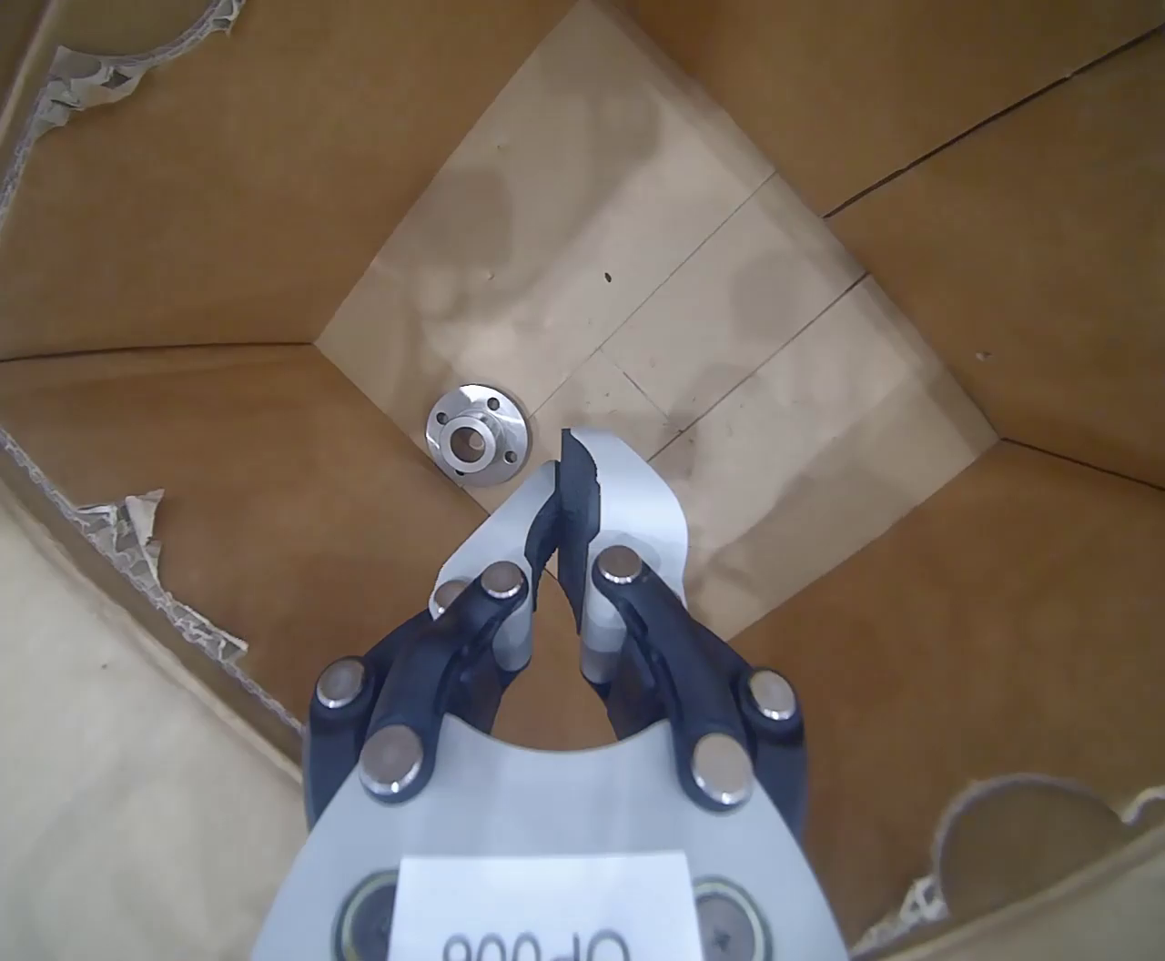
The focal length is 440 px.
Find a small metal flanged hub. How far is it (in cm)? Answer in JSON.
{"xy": [475, 431], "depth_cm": 24.1}
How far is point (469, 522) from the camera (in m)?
0.237
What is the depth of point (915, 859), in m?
0.120
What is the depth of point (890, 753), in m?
0.148
